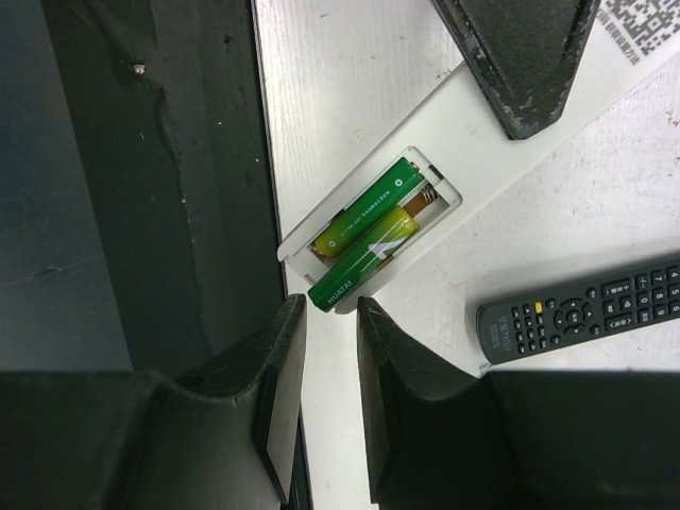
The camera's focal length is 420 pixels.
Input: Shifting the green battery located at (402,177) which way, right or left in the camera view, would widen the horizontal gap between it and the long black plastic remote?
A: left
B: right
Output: A: left
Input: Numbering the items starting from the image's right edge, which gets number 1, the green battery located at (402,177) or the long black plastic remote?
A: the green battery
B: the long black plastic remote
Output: B: the long black plastic remote
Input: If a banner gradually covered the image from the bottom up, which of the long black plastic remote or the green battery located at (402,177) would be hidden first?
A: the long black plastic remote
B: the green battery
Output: A: the long black plastic remote
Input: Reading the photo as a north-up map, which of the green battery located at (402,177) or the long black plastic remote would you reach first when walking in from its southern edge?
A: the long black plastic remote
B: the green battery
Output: A: the long black plastic remote
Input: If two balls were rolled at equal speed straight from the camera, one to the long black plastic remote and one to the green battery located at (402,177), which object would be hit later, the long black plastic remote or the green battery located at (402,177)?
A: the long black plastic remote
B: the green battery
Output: A: the long black plastic remote
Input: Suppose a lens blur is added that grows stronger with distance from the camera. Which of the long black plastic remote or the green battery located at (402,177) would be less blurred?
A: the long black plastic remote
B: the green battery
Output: B: the green battery
